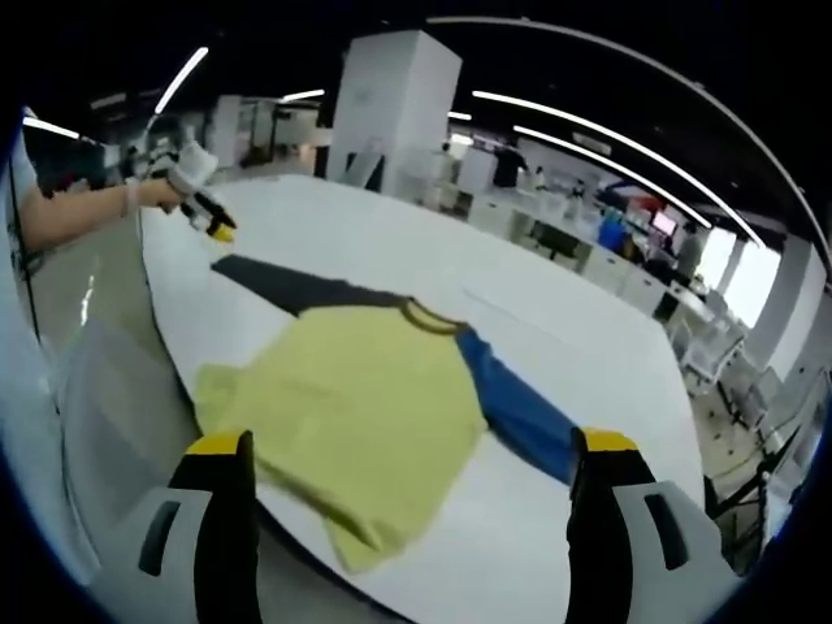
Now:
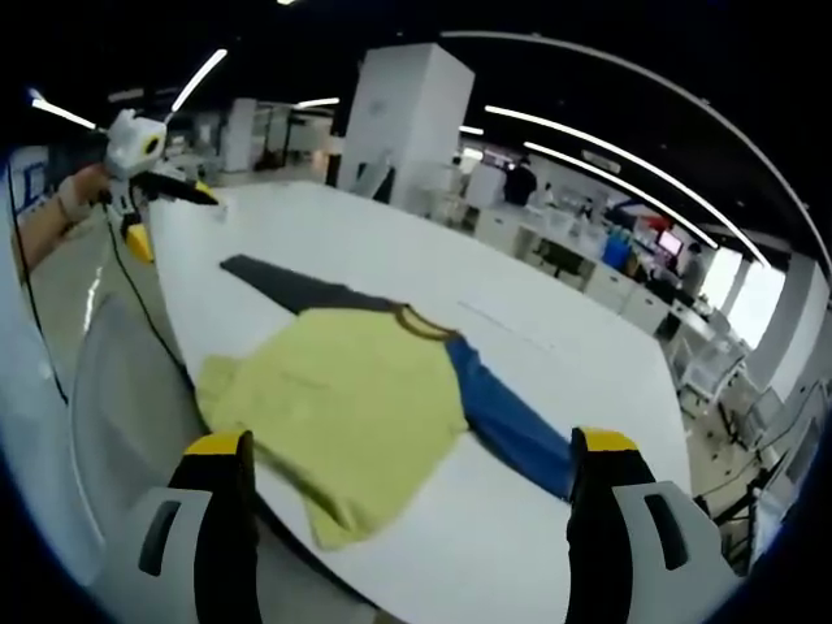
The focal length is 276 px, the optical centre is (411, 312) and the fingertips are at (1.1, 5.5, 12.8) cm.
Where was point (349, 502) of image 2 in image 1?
[373, 520]
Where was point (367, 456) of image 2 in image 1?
[386, 468]
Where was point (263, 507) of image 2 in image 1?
[279, 530]
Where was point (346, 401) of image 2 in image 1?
[358, 408]
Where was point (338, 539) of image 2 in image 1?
[366, 560]
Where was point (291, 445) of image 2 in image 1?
[304, 463]
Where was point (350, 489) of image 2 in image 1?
[372, 507]
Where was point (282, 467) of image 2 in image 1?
[297, 488]
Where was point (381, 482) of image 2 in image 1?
[404, 495]
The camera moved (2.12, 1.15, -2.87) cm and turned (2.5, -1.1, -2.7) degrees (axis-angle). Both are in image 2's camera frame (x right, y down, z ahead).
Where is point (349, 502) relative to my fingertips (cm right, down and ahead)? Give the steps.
Match in image 1: (373, 520)
Lens distortion: too large to triangulate
Depth by eye ≈ 22.1 cm
Right of the camera ≈ -6.2 cm
Down from the camera ≈ 18.8 cm
From the fingertips = (right, down, depth) − fingertips = (-6.2, 18.8, 22.1) − (1.1, 5.5, 12.8) = (-7.3, 13.3, 9.3) cm
If I closed now, would that point be between the fingertips? no
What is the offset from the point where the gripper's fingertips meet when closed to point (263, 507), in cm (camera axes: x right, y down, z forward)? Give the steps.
Match in image 1: (279, 530)
Lens distortion: too large to triangulate
Depth by eye ≈ 19.8 cm
Right of the camera ≈ -15.0 cm
Down from the camera ≈ 19.8 cm
From the fingertips = (right, down, depth) − fingertips = (-15.0, 19.8, 19.8) − (1.1, 5.5, 12.8) = (-16.1, 14.3, 7.0) cm
If I closed now, would that point be between the fingertips? no
